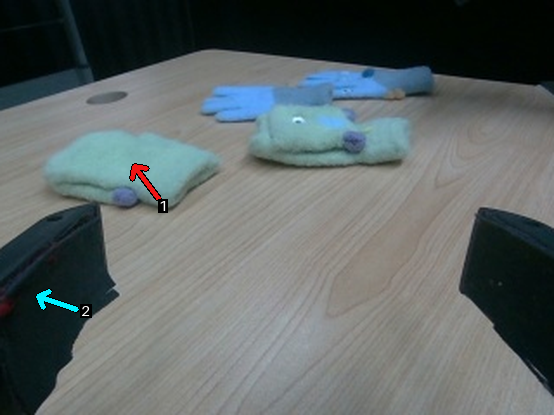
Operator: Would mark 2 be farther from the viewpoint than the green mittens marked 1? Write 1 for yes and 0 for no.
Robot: 0
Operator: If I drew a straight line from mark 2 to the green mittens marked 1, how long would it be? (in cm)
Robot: 20.0 cm.
